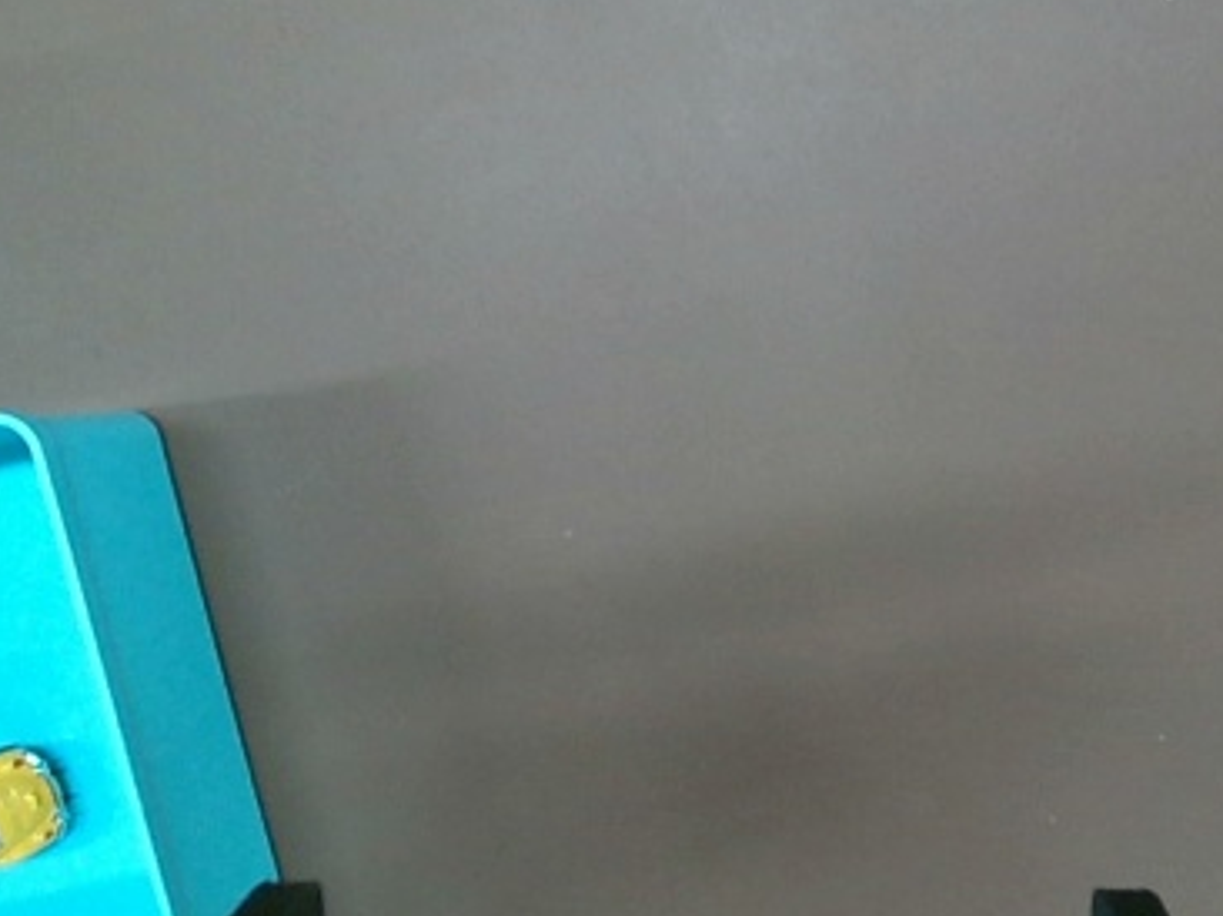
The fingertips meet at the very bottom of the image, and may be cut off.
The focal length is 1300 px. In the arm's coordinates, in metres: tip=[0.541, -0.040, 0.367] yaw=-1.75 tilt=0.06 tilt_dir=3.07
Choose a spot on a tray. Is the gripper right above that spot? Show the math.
Tray: pixel (118, 606)
Where the gripper would land: (765, 440)
Offset right in the picture ~ -0.232 m
Offset up in the picture ~ -0.042 m
Picture right, in the arm's axes = (cos(yaw), sin(yaw)) = (cos(-1.75), sin(-1.75)) = (-0.178, -0.984)
Picture up, in the arm's axes = (-sin(yaw), cos(yaw)) = (0.984, -0.178)
Move = offset right * picture right + offset up * picture up = -0.232 * (-0.178, -0.984) + (-0.042) * (0.984, -0.178) = (0.000, 0.236) m
Target = tip + move = (0.541, -0.040) + (0.000, 0.236) = (0.541, 0.196) m
Distance to move = sqrt(0.000**2 + 0.236**2) = 0.236 m
Lined up (within 0.02 m)? 0.236 >= 0.02, so no
